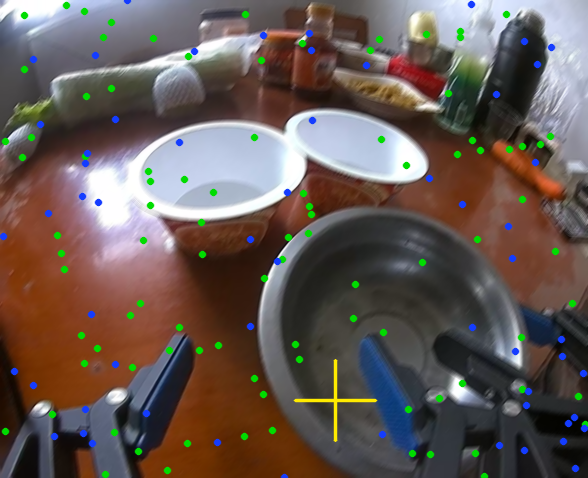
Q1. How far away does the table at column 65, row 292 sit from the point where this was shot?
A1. 14.5 cm

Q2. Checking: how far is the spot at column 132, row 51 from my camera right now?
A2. 90.8 cm

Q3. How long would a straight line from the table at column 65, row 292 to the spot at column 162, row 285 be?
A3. 7.6 cm

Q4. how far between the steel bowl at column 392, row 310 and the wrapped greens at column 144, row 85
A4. 37.8 cm

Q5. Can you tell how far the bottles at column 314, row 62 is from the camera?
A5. 33.5 cm

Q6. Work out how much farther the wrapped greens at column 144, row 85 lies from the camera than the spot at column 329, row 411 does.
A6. 17.4 cm

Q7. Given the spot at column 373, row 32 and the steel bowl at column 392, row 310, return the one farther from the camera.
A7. The spot at column 373, row 32

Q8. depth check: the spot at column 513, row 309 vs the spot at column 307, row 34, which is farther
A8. The spot at column 307, row 34

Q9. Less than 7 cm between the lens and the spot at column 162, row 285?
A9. Nope

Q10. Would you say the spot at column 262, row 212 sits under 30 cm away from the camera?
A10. Yep

